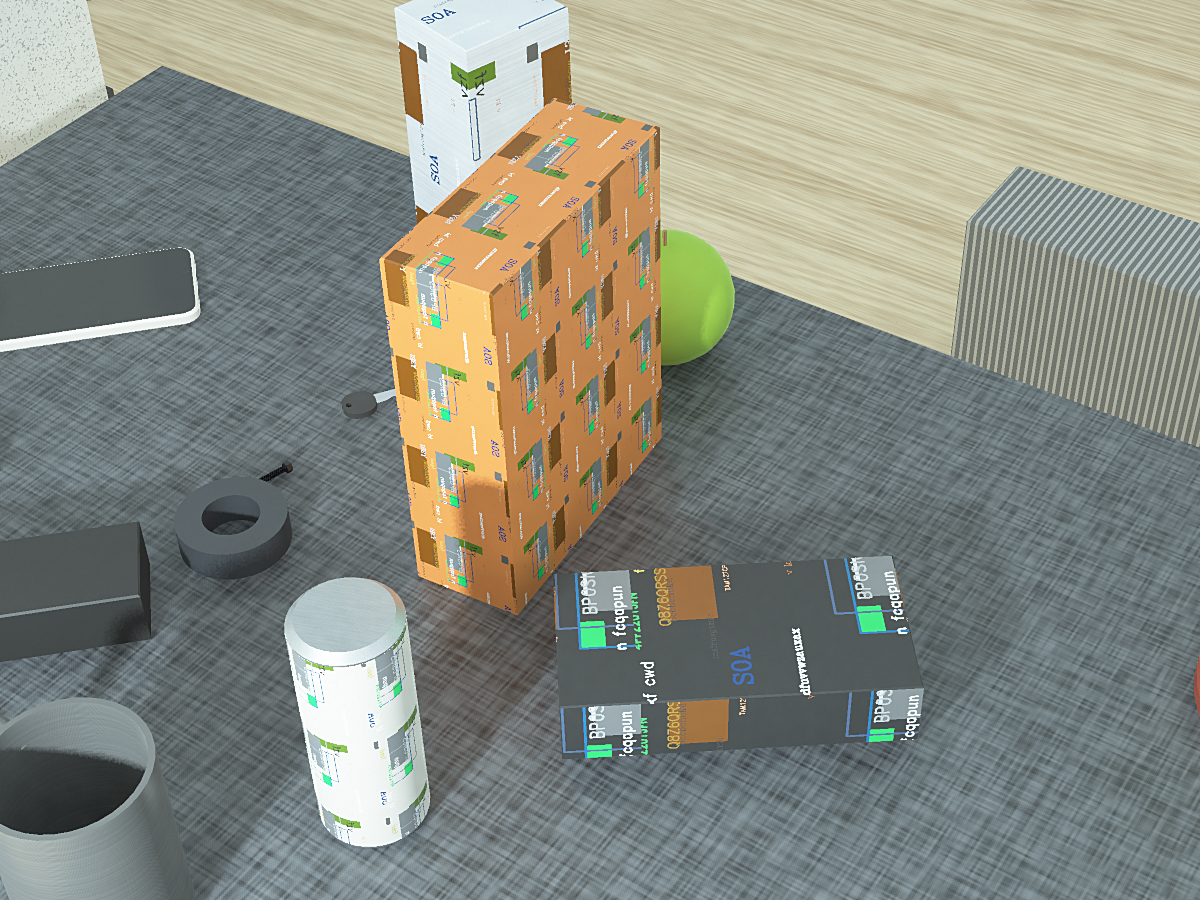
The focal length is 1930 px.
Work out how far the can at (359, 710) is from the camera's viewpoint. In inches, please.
33.1

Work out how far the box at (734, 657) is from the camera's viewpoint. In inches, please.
37.1

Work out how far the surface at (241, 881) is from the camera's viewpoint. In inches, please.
35.3

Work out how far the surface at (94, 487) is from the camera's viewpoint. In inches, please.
43.5

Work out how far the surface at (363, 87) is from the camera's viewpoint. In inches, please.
121.8

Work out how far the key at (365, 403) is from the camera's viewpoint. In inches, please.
45.3

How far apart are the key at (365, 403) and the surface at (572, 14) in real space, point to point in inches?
87.5

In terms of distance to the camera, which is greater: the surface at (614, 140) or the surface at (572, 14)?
surface at (572, 14)

